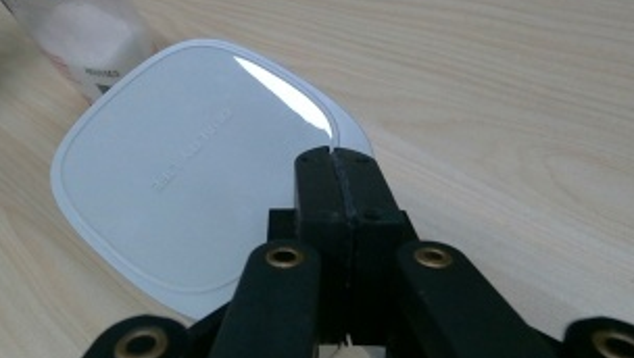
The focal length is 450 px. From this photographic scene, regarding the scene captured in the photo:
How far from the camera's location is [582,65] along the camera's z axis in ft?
0.894

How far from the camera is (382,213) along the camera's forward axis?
0.081 m

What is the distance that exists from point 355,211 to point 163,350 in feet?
0.130

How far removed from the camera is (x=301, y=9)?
0.352 meters

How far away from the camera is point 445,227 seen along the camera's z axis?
0.231 m

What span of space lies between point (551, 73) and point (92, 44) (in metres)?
0.264

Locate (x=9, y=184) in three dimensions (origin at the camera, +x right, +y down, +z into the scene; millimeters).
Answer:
(-215, 4, 303)

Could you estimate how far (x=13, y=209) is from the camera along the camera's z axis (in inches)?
11.43

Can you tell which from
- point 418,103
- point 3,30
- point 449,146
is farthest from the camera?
point 3,30

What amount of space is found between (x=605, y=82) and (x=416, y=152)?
116 millimetres

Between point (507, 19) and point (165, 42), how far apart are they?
0.847 ft

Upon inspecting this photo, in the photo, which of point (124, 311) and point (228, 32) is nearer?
point (124, 311)

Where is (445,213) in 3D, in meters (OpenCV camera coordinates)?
(0.065, 0.017, 0.236)

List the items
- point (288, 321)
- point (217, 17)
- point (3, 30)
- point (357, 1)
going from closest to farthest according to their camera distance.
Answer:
point (288, 321) < point (357, 1) < point (217, 17) < point (3, 30)

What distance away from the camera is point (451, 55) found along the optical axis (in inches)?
11.63

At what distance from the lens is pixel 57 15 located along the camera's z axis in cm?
22.7

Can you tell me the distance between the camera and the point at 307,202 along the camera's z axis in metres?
0.085

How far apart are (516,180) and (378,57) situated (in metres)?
0.123

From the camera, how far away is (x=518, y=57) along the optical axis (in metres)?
0.285

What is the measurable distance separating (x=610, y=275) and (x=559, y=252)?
0.81 inches

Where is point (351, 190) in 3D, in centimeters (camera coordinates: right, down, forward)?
(0.7, 0.2, 8.9)

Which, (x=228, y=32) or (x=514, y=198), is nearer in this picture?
(x=514, y=198)

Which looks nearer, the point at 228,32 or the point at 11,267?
the point at 11,267
